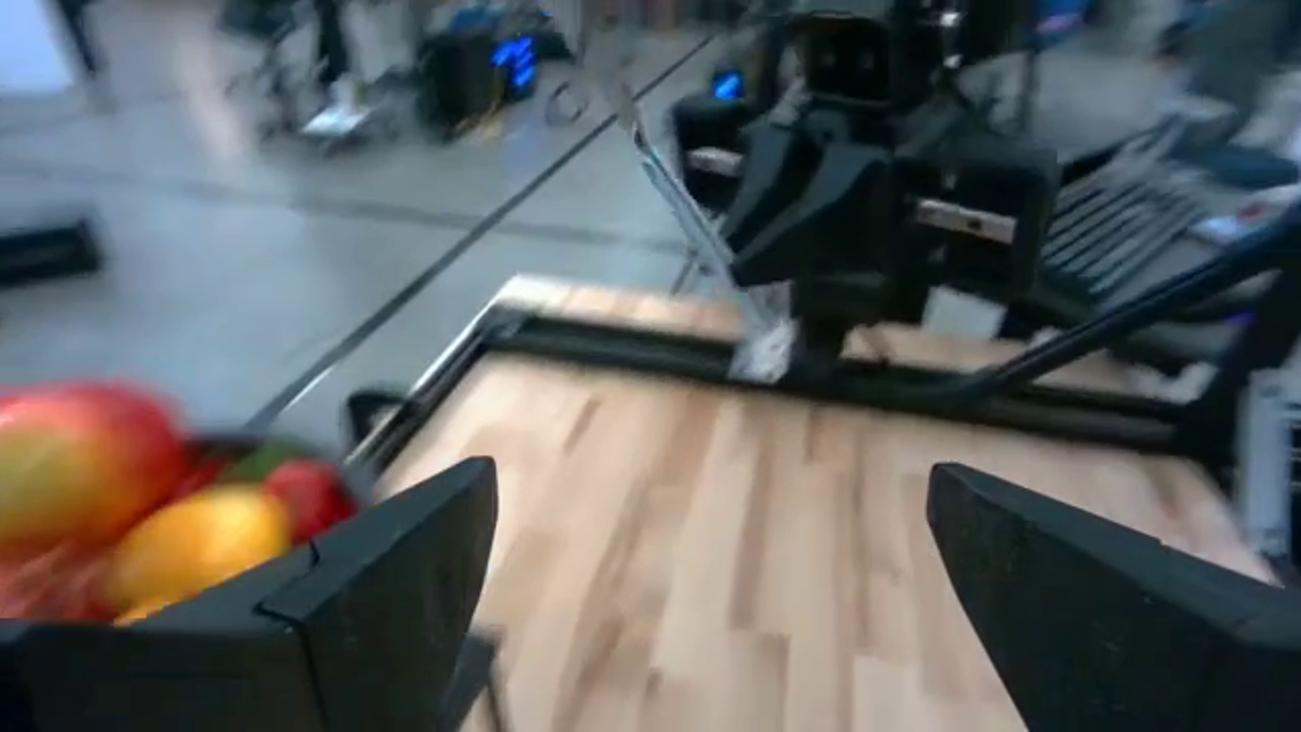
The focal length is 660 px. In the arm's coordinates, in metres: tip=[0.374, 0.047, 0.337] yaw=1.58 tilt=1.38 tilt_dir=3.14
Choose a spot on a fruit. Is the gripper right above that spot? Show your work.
Fruit: at (112, 478)
Going straight down, the gripper lands: below the picture
Error right in the picture ≈ -0.177 m
Error up in the picture ≈ 0.074 m
Picture right, in the arm's axes = (cos(yaw), sin(yaw)) = (cos(1.58), sin(1.58)) = (-0.009, 1.000)
Picture up, in the arm's axes = (-sin(yaw), cos(yaw)) = (-1.000, -0.009)
Move = error right × picture right + error up × picture up = -0.177 × (-0.009, 1.000) + 0.074 × (-1.000, -0.009) = (-0.072, -0.178) m
Target = tip + move = (0.374, 0.047) + (-0.072, -0.178) = (0.302, -0.131) m
Distance to move = √((-0.072)² + (-0.178)²) = 0.192 m
Lined up (within 0.02 m)? 0.192 ≥ 0.02, so no
